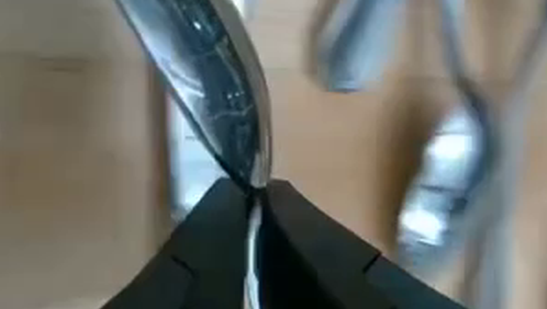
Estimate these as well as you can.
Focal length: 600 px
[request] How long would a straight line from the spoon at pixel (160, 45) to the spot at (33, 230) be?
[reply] About 0.044 m
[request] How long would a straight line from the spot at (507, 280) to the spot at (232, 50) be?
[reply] About 0.176 m
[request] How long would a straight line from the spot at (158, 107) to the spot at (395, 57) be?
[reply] About 0.077 m
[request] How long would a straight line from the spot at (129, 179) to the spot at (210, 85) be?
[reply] About 0.035 m
